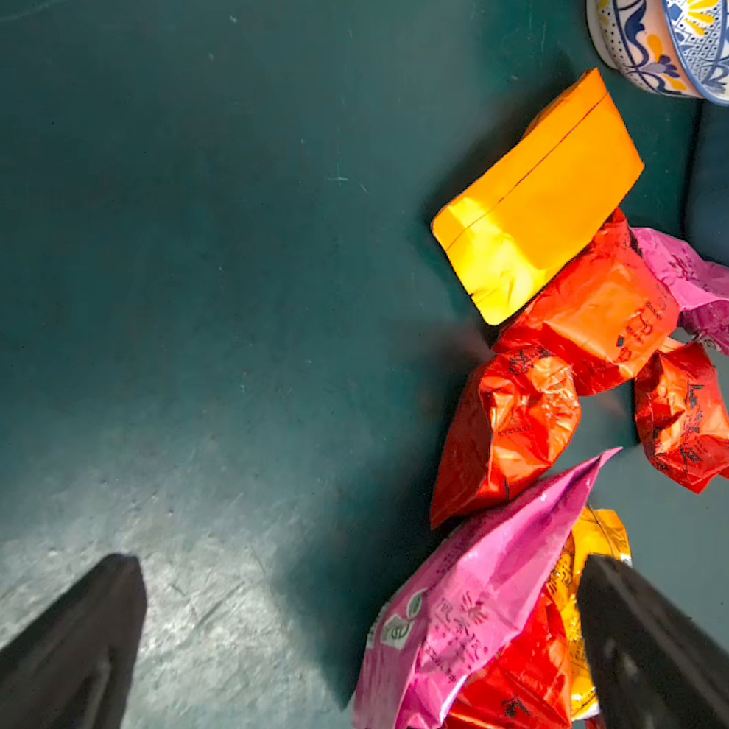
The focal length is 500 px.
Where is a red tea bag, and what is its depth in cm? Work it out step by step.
Location: (682, 417)
Endpoints: (637, 429), (724, 405)
Span in pixels = √((724 − 637)² + (429 − 405)²) = 90 px
True span ≈ 4.9 cm
Distance from the camera = focal length × true span ÷ span in pixels = 500 × 4.9 ÷ 90 = 27.2 cm
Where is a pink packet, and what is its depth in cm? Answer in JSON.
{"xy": [726, 307], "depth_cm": 27.2}
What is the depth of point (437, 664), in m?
0.158
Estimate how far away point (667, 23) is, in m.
0.220
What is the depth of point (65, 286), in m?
0.140
